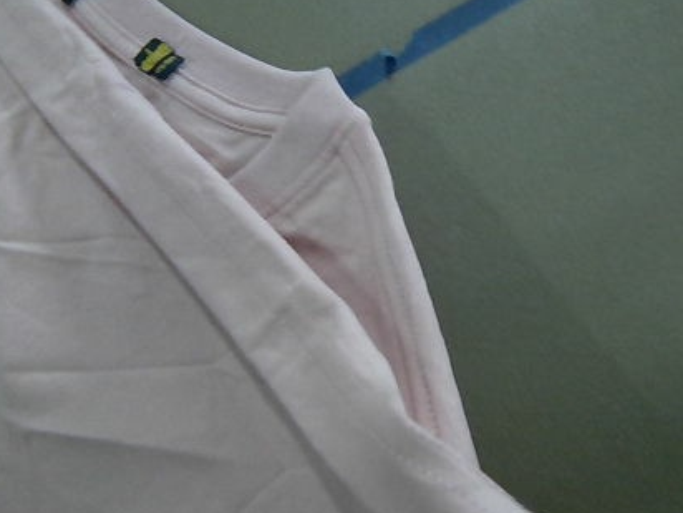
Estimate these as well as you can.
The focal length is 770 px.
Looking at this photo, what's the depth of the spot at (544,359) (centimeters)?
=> ~20.9cm
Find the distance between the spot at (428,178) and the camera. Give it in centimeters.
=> ~23.3cm
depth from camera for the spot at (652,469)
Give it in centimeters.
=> ~19.3cm
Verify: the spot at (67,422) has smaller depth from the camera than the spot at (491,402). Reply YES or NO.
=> NO
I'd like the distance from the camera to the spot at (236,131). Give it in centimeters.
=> ~25.5cm
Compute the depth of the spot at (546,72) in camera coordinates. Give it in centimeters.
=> ~23.1cm
